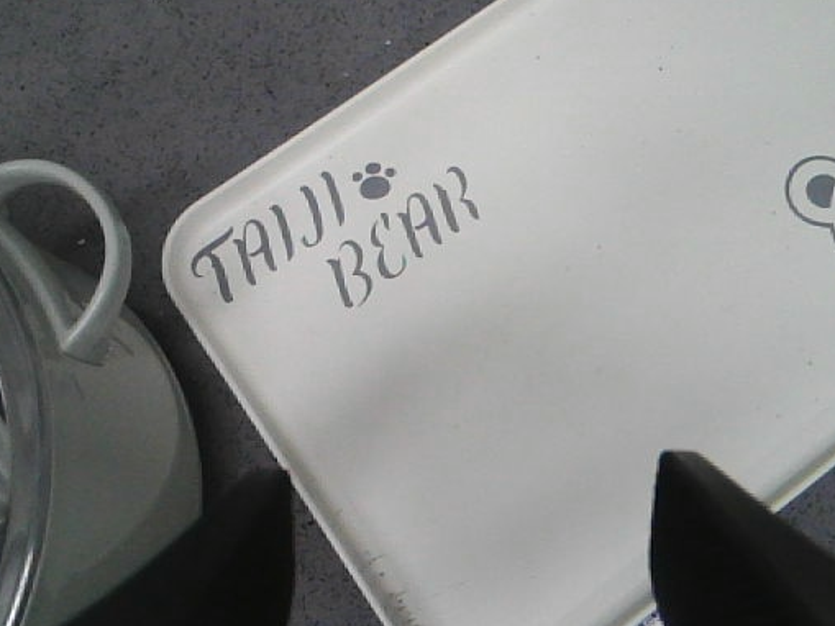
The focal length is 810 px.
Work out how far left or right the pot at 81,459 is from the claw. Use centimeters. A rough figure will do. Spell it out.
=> Left twelve centimetres
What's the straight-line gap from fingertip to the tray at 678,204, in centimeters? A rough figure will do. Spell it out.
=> Twenty-nine centimetres
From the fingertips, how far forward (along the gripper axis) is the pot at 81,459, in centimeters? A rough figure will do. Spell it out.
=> Twelve centimetres
